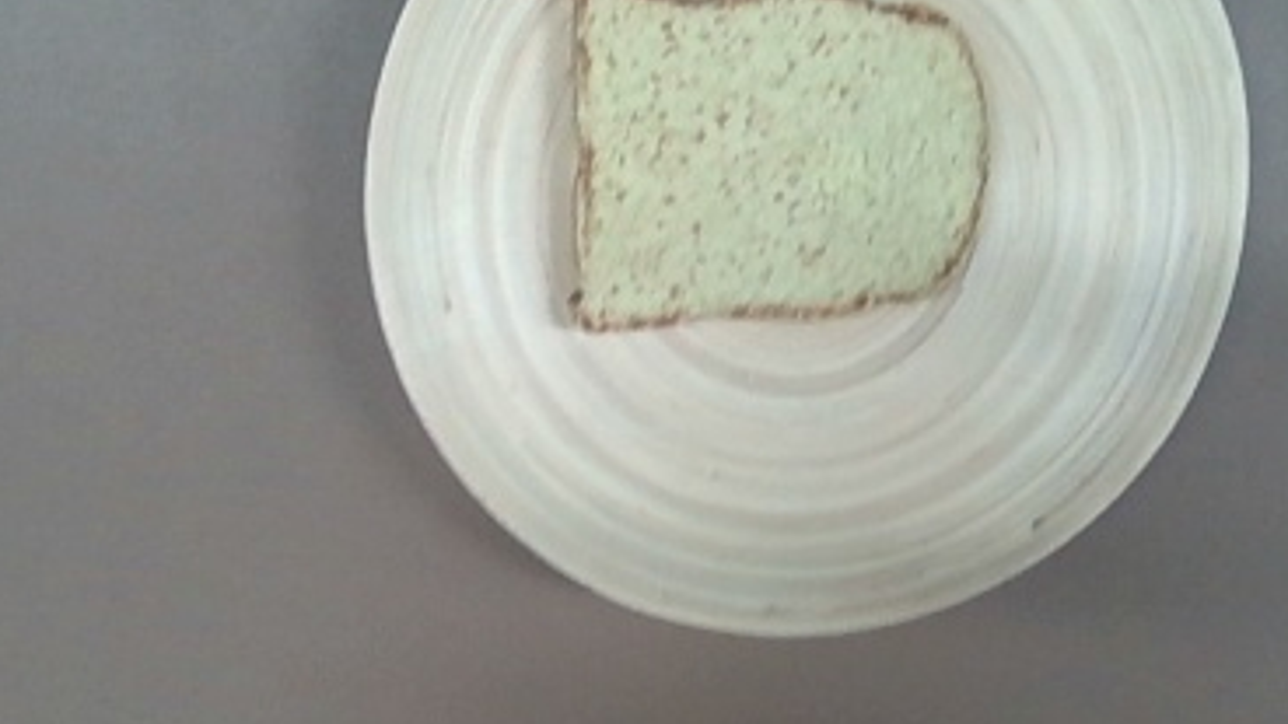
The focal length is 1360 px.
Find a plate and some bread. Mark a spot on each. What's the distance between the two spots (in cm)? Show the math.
Plate: at (862, 470), depth ≈ 51.0 cm
Bread: at (782, 145), depth ≈ 46.4 cm
Offset across the image ≈ 11.5 cm
Depth offset = 51.0 - 46.4 = 4.6 cm
Distance = √(offset across the image² + depth offset²) = √(11.5² + 4.6²) = 12.4 cm
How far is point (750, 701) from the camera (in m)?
0.557
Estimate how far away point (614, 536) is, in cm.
50.2
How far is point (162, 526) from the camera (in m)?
0.516
